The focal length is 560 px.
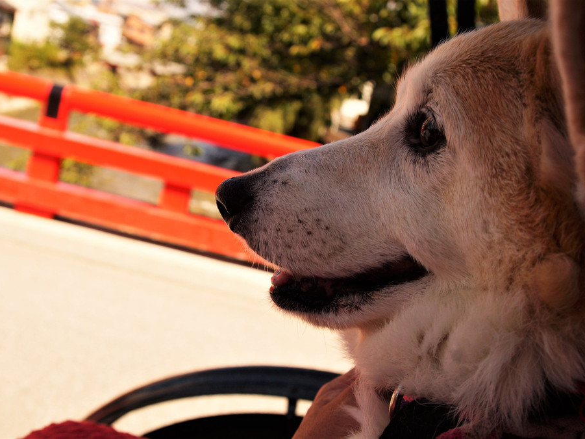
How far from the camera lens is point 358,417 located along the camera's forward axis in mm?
1468

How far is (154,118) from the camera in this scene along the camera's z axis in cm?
464

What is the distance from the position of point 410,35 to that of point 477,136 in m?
5.89

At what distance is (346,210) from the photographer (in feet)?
5.22

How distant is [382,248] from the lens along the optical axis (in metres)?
1.53

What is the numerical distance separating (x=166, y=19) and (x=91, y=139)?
5.37 m

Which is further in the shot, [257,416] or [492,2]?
[492,2]

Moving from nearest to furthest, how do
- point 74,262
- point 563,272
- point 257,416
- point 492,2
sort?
point 563,272, point 257,416, point 74,262, point 492,2

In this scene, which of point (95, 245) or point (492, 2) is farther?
point (492, 2)

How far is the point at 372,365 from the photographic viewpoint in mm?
1464

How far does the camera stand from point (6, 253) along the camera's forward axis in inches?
171

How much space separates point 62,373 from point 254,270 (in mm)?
1935

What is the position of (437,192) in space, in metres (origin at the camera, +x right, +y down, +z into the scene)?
(0.38, -0.07, 1.46)

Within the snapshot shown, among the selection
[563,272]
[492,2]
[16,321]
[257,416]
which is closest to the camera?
[563,272]

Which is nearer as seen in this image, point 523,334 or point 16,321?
point 523,334

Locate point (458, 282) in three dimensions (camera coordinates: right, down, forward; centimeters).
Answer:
(40, 15, 137)

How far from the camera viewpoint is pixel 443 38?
202 centimetres

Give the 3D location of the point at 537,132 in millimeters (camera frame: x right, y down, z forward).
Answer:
(543, -192, 1253)

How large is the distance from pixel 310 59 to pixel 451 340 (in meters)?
8.41

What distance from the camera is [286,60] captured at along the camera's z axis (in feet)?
30.7

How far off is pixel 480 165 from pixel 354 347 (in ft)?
2.13

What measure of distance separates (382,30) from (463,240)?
20.9 feet

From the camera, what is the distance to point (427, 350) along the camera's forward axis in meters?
1.35
